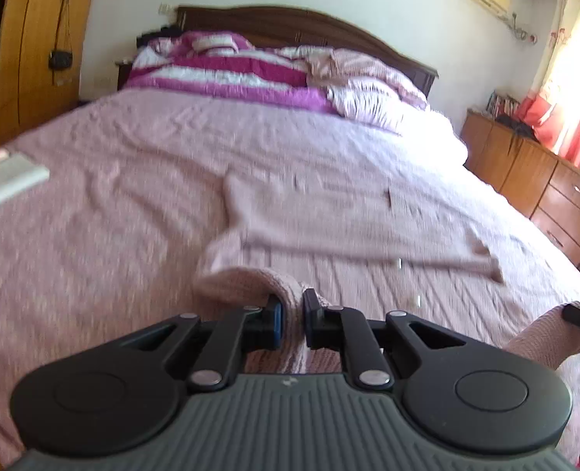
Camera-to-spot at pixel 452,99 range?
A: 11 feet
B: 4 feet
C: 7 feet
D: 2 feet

C: 7 feet

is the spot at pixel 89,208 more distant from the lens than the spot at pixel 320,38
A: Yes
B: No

B: No

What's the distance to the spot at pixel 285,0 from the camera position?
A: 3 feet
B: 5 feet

B: 5 feet

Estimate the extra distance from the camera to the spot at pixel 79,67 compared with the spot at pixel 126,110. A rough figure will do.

3 feet

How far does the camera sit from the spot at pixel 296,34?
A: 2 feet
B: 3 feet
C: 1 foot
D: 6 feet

D: 6 feet

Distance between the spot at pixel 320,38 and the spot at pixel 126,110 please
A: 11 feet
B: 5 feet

B: 5 feet

